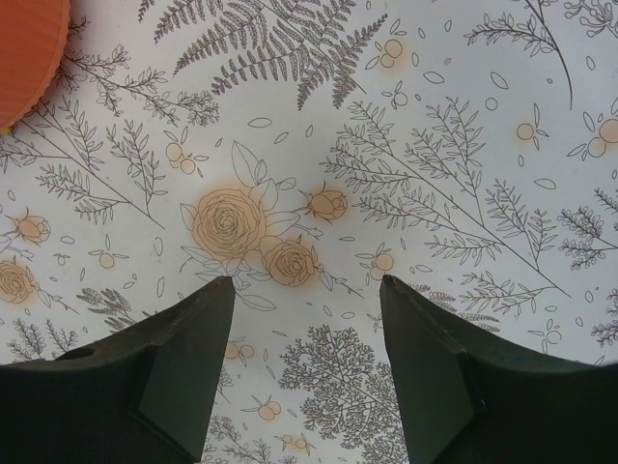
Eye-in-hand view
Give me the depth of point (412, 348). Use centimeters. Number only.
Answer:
10.4
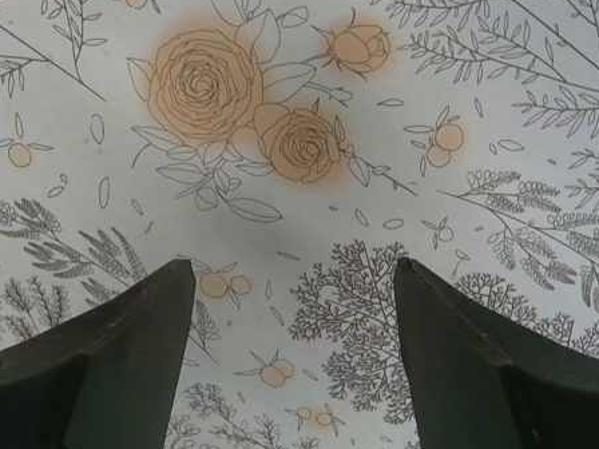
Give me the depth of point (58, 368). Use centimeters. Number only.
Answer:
7.3
